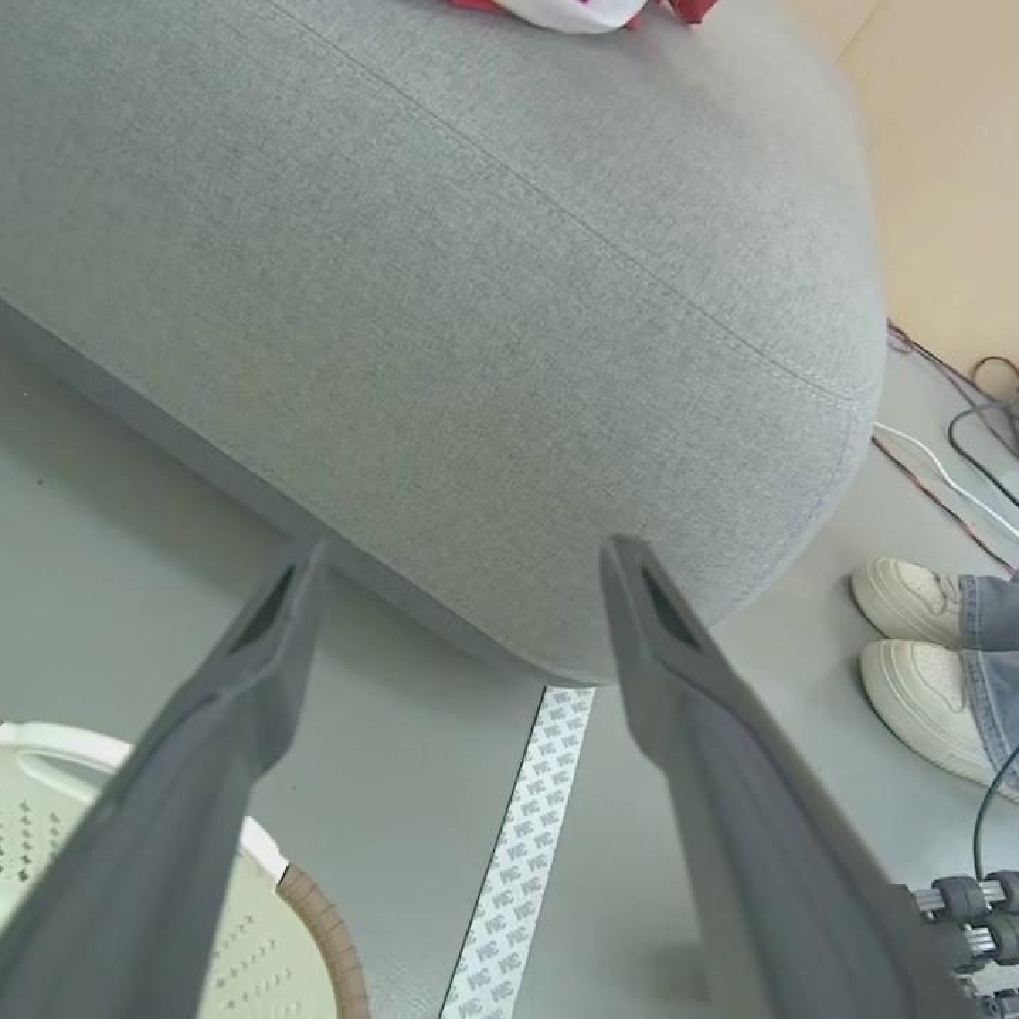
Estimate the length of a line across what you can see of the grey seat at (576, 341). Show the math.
Physical size ≈ 50.7 cm
Edges: (26, 341), (883, 341)
Size in pixels = 883 - 26 = 857 px
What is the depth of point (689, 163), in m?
0.336
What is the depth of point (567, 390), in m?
0.322
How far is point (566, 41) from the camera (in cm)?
34.2
